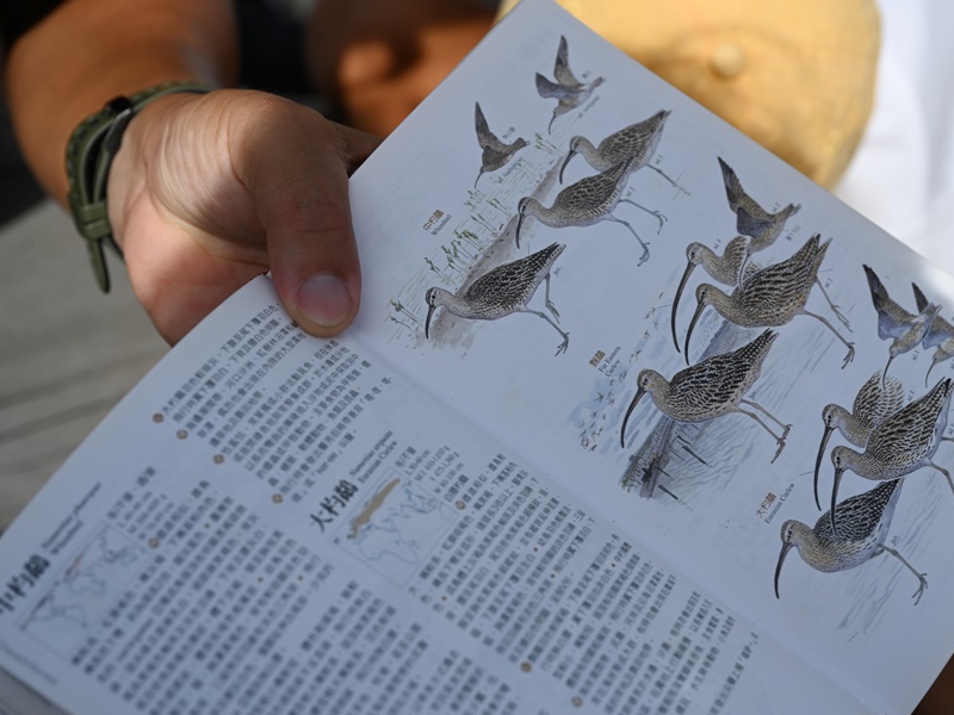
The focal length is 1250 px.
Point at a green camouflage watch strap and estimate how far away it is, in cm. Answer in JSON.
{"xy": [97, 168], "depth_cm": 37.8}
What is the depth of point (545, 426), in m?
0.300
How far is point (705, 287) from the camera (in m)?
0.323
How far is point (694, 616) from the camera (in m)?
0.291
